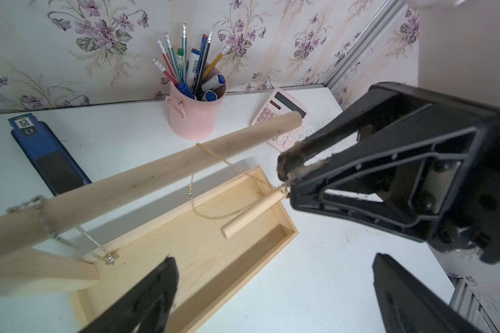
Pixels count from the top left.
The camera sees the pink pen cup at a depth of 0.349 m.
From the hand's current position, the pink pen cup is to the left.
